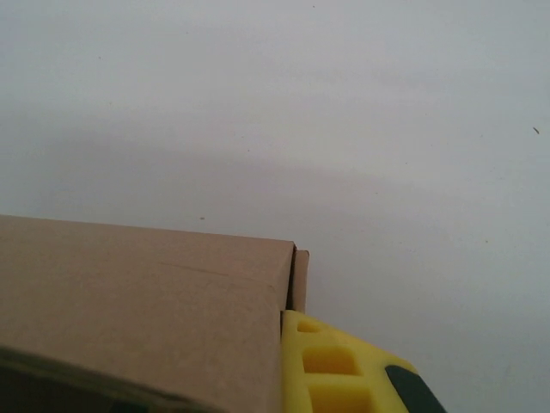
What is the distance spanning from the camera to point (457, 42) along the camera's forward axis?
0.270 meters

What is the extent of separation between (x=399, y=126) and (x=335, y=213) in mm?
83

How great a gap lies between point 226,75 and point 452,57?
17.9cm

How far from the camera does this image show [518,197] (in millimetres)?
199

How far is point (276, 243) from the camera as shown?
0.188 meters

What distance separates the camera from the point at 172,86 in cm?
26.8

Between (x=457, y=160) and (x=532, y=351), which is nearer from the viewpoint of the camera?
(x=532, y=351)

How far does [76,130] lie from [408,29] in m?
0.280

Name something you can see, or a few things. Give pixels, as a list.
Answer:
- cardboard [146,302]

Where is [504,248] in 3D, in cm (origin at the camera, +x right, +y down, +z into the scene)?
(12.7, 2.4, 18.5)

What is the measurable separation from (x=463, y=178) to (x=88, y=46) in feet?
1.072

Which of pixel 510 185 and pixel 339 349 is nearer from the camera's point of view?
pixel 339 349

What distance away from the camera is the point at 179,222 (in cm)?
20.7

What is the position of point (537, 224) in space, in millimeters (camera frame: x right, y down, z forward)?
(149, 11, 190)

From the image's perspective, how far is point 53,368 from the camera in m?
0.061

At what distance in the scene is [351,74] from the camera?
0.853ft

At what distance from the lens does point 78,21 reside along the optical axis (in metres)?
0.322

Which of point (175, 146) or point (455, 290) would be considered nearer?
point (455, 290)
